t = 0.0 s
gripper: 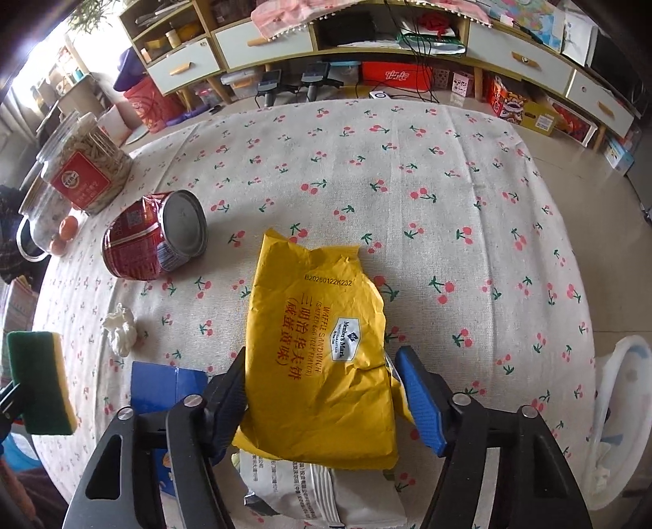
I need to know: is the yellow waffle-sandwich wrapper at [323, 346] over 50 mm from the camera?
Yes
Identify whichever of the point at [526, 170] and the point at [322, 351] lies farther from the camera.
The point at [526, 170]
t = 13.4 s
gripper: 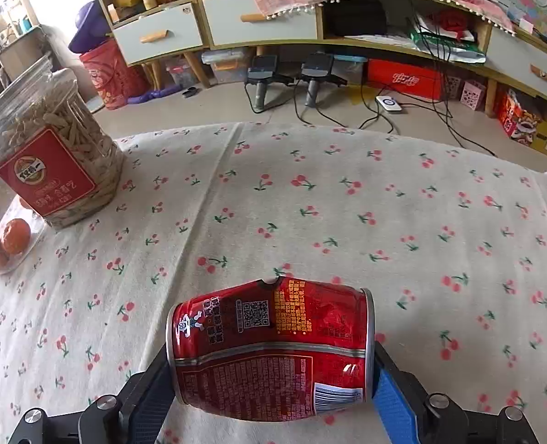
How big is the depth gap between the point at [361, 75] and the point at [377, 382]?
798 mm
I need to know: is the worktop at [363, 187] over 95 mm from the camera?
Yes
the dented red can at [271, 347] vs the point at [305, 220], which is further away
The point at [305, 220]
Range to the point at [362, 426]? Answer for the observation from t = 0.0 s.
92 mm
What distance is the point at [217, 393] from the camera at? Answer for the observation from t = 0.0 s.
76 mm
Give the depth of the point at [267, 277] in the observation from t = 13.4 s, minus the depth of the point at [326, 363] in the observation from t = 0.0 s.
63 mm
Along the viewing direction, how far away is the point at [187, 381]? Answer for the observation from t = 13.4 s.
88 mm
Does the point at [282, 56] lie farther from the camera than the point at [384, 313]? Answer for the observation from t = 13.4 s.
Yes
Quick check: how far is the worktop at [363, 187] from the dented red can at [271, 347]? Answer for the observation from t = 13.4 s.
144 mm
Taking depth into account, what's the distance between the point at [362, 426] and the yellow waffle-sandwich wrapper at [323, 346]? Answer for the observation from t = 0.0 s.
39 mm
